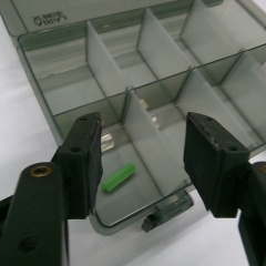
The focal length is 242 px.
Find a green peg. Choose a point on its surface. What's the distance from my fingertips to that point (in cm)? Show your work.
Where the fingertips would meet: at (139, 122), depth ≈ 10.8 cm
Green peg: at (119, 178), depth ≈ 15.2 cm
Forward = object depth − fingertip depth = 15.2 − 10.8 = 4.4 cm
Right of the fingertips ≈ -1.1 cm
Down from the fingertips ≈ 3.4 cm
Straight-line distance = √(forward² + right² + down²) = √(4.4² + (-1.1)² + 3.4²) = 5.7 cm
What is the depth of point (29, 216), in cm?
5.5
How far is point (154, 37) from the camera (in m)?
0.18
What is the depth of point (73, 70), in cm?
19.5
